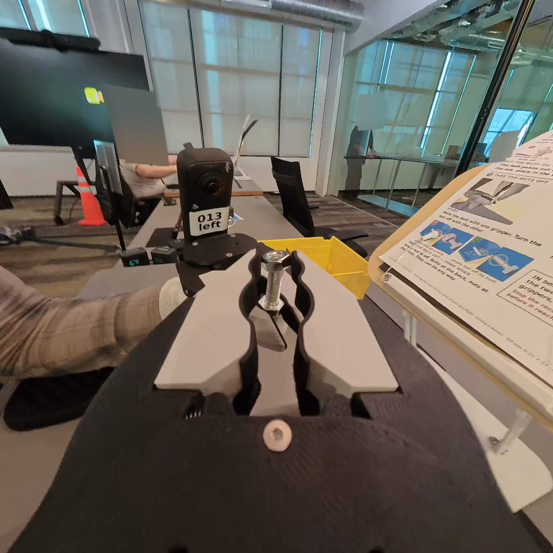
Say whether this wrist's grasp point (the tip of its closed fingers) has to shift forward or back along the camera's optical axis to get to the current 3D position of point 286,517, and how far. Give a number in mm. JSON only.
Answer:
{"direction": "back", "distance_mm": 113}

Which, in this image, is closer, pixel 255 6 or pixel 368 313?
pixel 368 313

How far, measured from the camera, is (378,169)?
4.833 metres

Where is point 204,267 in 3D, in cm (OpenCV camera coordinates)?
(-6.3, -0.8, 20.2)

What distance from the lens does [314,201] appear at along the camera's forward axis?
474.3 centimetres

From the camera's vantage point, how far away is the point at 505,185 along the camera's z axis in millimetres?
294

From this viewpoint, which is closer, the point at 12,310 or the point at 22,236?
the point at 12,310

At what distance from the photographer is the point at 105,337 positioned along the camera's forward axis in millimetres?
299

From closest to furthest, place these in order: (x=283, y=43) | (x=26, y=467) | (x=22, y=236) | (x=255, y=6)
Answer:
(x=26, y=467) → (x=22, y=236) → (x=255, y=6) → (x=283, y=43)

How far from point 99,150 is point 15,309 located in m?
1.752

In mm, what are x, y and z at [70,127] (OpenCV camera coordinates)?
(-2520, -1819, 2837)

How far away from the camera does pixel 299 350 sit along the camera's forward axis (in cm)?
7.5

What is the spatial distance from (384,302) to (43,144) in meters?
4.231

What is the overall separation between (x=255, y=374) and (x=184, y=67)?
18.116 ft

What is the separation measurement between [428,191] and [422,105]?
5.802 ft

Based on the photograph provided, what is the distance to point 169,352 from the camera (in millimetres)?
72

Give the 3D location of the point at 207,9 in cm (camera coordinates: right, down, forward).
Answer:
(-109.8, -422.4, 367.7)

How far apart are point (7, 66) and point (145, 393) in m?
4.345

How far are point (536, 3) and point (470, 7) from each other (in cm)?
69.7

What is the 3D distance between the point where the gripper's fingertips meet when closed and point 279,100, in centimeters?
555.8

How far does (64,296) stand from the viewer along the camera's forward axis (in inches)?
69.98

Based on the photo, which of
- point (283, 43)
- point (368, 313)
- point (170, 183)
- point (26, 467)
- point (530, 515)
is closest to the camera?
point (368, 313)

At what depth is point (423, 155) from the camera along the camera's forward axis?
167.17 inches

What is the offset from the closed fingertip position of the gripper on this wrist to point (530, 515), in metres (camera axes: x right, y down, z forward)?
(0.267, 0.267, 0.093)

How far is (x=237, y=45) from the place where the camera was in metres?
3.980

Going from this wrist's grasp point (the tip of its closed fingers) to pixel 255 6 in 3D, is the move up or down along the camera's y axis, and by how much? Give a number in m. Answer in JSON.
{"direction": "up", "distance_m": 3.693}

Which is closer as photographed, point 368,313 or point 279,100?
point 368,313
